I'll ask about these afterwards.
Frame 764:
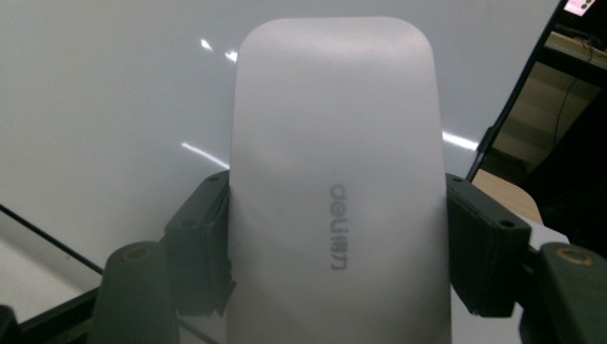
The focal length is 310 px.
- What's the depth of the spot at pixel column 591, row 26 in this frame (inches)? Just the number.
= 52.2
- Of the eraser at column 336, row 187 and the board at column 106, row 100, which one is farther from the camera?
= board
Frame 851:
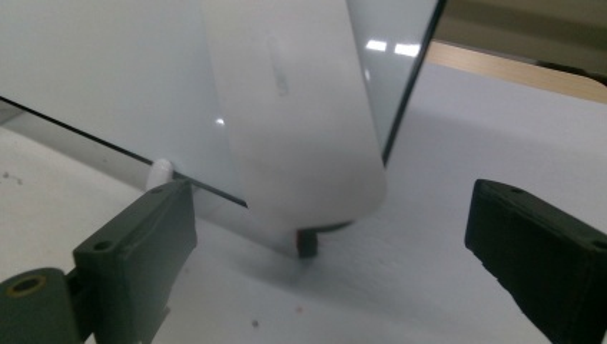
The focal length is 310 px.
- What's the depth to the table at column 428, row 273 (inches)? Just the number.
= 6.7
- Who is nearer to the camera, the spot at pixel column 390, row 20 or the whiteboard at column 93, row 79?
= spot at pixel column 390, row 20
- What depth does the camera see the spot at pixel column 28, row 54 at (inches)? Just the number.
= 7.7
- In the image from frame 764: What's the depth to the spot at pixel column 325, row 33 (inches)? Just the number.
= 3.7
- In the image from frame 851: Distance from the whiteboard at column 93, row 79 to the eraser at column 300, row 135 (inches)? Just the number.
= 5.5
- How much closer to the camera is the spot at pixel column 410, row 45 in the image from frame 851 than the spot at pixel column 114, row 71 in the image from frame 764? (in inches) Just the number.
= 1.2
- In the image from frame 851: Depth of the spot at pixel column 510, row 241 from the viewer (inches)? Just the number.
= 3.0
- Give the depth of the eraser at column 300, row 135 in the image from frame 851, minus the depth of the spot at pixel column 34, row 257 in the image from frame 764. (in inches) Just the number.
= -1.9
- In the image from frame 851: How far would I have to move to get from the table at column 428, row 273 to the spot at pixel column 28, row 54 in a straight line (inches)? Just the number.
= 10.9
